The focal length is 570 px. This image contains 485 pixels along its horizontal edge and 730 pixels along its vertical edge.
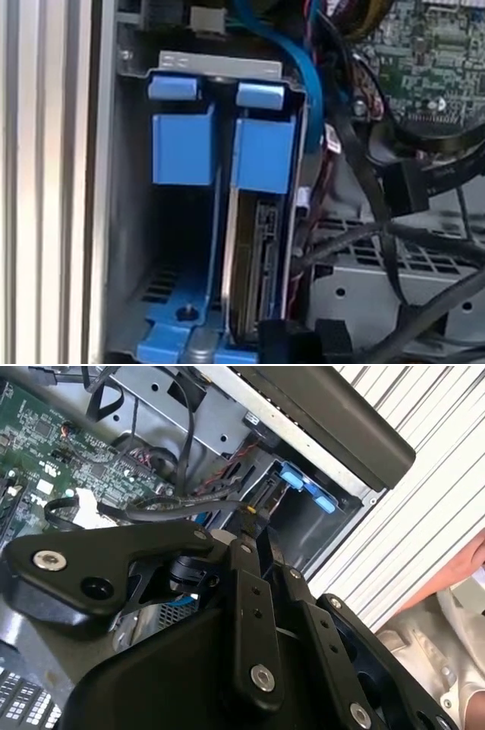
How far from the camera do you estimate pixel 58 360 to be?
419 millimetres

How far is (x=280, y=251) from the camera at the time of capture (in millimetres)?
224

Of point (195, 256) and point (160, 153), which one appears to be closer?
point (160, 153)

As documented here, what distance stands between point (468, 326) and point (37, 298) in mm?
288

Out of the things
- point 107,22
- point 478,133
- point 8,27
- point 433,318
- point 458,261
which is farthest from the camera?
point 8,27

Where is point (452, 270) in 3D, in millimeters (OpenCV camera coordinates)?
(104, 44, 282)

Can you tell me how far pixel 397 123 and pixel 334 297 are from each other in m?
0.115

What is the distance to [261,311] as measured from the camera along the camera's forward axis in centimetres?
22.7

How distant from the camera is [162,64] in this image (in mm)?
204

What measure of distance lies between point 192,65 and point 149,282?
12.7 cm

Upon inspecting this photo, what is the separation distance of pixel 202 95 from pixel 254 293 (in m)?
0.080

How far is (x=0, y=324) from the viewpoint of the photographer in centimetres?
41.6

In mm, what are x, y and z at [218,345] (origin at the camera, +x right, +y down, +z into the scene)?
(-10, 66, 233)

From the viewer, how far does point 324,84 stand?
25.1cm

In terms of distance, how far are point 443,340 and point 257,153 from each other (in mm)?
137

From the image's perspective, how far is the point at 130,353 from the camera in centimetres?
23.1

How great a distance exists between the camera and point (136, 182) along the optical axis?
250 mm

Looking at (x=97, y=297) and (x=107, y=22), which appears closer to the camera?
(x=107, y=22)

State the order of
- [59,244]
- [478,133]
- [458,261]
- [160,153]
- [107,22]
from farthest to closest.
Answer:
1. [59,244]
2. [478,133]
3. [458,261]
4. [160,153]
5. [107,22]

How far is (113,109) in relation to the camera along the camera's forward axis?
0.661ft

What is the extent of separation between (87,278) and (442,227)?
0.208 meters

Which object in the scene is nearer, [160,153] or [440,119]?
[160,153]

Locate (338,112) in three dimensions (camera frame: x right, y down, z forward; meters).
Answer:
(0.041, -0.030, 0.240)
